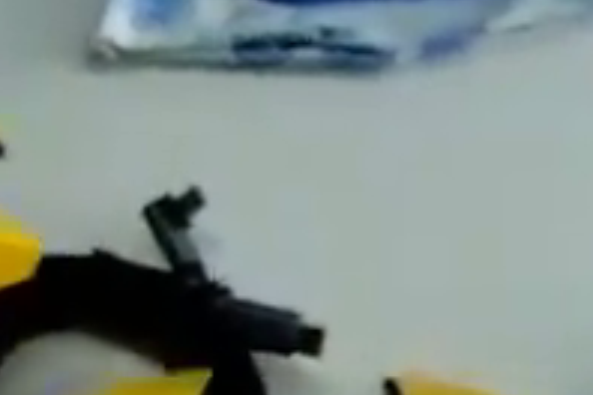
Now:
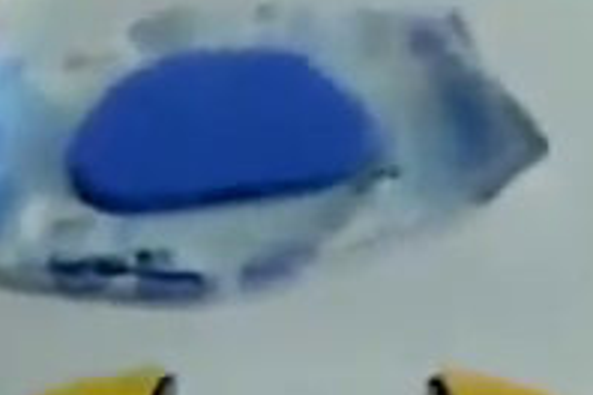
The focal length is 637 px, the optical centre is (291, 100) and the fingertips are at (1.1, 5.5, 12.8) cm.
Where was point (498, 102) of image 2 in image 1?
out of view
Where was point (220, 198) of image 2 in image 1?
out of view
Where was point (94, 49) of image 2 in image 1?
out of view
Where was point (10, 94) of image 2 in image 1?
out of view
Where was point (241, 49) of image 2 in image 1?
out of view
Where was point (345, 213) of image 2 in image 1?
[506, 3]
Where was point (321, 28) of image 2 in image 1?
out of view
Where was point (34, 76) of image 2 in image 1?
out of view
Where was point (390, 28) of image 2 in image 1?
out of view
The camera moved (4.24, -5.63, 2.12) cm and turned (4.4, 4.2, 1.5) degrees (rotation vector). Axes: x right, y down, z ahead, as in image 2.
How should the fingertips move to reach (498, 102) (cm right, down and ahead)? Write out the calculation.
In image 1: out of view, so can't triangulate
Depth ≈ 22.1 cm
Right of the camera ≈ 7.4 cm
Down from the camera ≈ 0.1 cm
From the fingertips = (right, down, depth) − fingertips = (7.4, 0.1, 22.1) − (1.1, 5.5, 12.8) = (6.3, -5.4, 9.3) cm
Between the fingers? no
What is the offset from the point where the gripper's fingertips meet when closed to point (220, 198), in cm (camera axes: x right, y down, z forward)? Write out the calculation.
In image 1: out of view, so can't triangulate
Depth ≈ 21.3 cm
Right of the camera = (x − centre x) × depth ÷ focal length = (220 − 291) × 21.3 ÷ 637 = -2.4 cm
Down from the camera = (y − centre y) × depth ÷ focal length = (198 − 100) × 21.3 ÷ 637 = 3.3 cm
From the fingertips = (right, down, depth) − fingertips = (-2.4, 3.3, 21.3) − (1.1, 5.5, 12.8) = (-3.5, -2.2, 8.5) cm
Between the fingers? no
